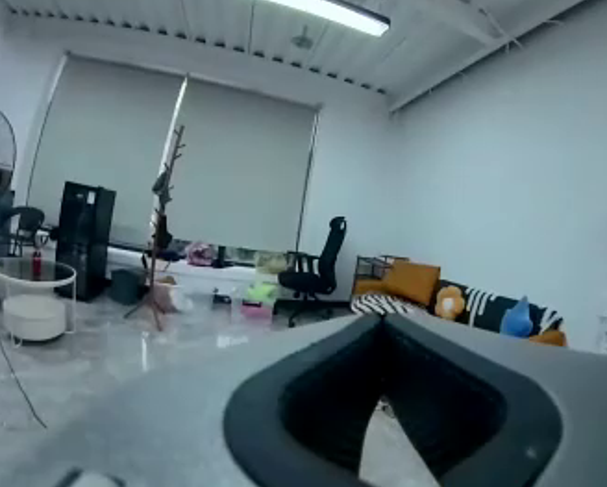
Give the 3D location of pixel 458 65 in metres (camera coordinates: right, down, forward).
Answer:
(1.383, -1.642, 1.963)

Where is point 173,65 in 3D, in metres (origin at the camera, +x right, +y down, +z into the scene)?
(-1.703, -2.033, 2.956)

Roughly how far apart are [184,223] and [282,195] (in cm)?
122.3

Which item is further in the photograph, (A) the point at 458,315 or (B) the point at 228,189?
(B) the point at 228,189

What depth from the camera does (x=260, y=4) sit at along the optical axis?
206.1 centimetres

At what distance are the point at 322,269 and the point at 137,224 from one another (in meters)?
2.242

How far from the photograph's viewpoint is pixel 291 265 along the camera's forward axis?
11.433ft

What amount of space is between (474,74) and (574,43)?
104.2 cm

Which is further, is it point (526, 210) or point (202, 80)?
point (202, 80)

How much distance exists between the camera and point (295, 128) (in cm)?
341.7

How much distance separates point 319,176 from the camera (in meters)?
3.429

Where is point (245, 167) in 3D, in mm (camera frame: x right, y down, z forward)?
(-735, -904, 3400)

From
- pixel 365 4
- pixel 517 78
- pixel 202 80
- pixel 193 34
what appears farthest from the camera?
pixel 202 80

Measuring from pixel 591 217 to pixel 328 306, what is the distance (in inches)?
114.09

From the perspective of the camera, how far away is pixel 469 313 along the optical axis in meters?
1.918

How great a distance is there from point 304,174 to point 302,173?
0.110 ft

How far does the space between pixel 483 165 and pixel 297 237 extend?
94.01 inches

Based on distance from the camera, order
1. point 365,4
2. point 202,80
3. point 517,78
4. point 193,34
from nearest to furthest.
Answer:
point 517,78
point 365,4
point 193,34
point 202,80

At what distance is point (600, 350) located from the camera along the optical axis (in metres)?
0.843

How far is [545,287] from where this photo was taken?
1355 mm

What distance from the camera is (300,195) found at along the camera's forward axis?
3.561 meters

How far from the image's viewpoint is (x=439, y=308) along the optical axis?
85.43 inches

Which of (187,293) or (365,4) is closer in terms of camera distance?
(365,4)
